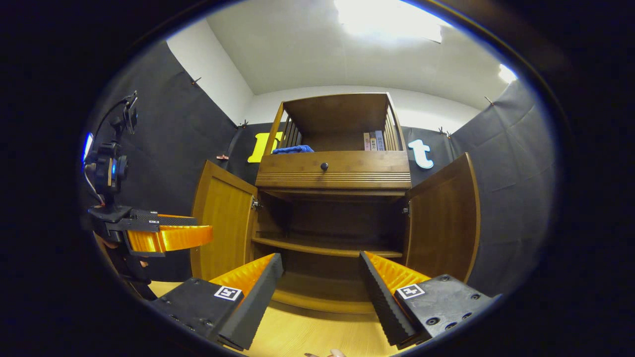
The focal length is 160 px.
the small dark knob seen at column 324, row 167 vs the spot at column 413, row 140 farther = spot at column 413, row 140
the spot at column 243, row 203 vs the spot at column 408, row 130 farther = spot at column 408, row 130
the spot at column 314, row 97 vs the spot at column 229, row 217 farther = spot at column 314, row 97
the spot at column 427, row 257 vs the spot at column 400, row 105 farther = spot at column 400, row 105
